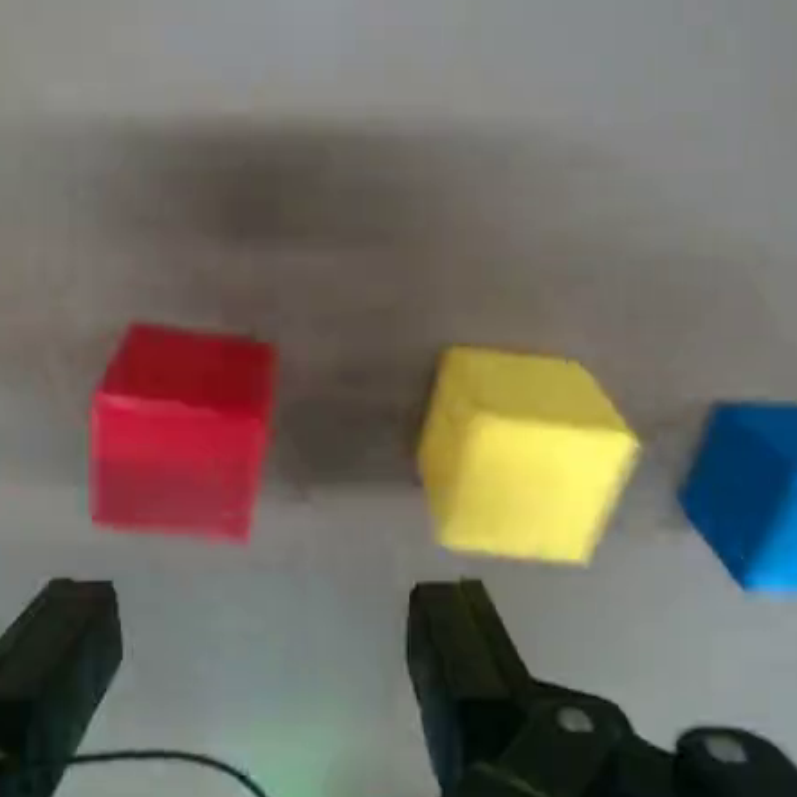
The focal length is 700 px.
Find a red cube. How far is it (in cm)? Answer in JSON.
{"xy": [183, 403], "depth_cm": 18.9}
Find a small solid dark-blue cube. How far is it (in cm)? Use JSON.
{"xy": [783, 489], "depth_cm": 21.8}
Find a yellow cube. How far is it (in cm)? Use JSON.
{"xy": [527, 457], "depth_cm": 20.5}
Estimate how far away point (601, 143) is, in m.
0.210
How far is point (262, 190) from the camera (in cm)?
21.4
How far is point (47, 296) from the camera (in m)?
0.229
